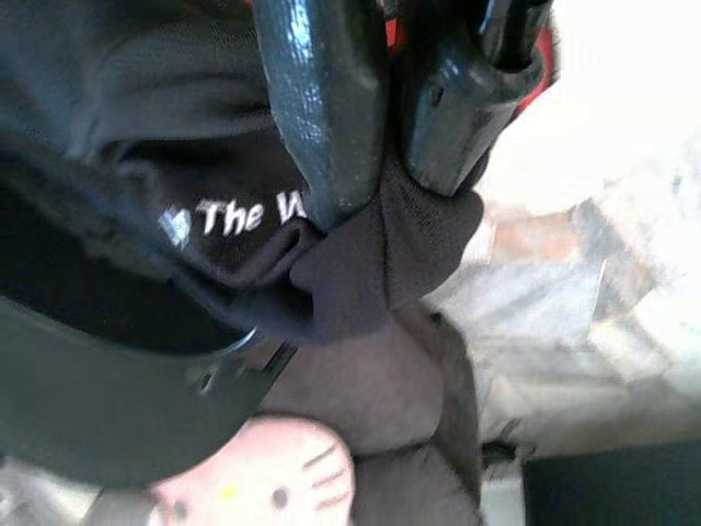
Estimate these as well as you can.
Depth of the spot at (542, 130) from the viewer, in cm? Round it. 79 cm
Assess if the spot at (409, 434) is at a larger distance from the camera than the spot at (560, 299). (Y/N) N
Tell me the distance from the viewpoint to the spot at (231, 483). [cm] Round it. 75 cm
Where along the depth axis is the spot at (562, 114), counting from the camera, in cm? Round it. 76 cm
Which of these is closer to the viewer: the spot at (607, 318) or the spot at (298, 401)? The spot at (298, 401)
